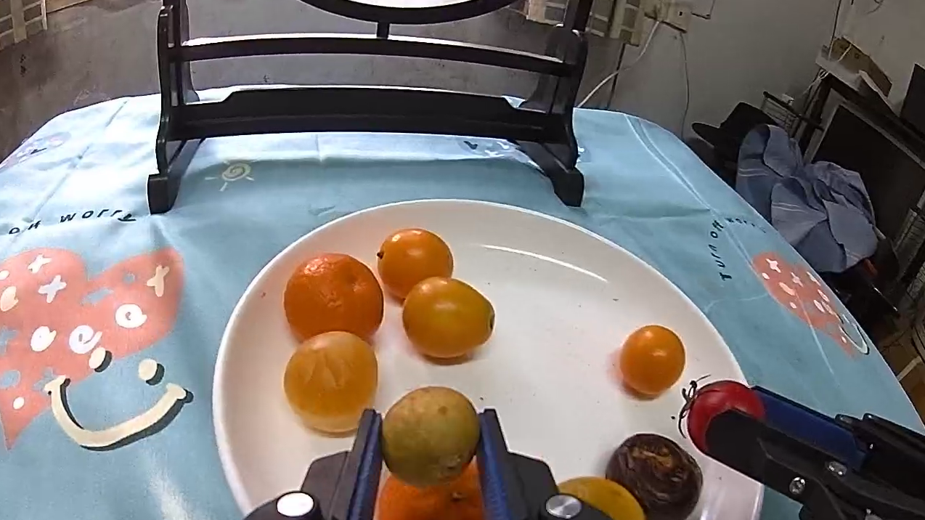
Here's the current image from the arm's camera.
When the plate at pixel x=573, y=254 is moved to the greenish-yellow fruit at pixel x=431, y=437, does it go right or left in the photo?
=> left
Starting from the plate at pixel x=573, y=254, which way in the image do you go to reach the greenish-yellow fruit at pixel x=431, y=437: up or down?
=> down
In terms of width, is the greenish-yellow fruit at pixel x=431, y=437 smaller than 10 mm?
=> no
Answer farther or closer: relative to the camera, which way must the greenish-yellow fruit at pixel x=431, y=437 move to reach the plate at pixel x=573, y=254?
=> farther
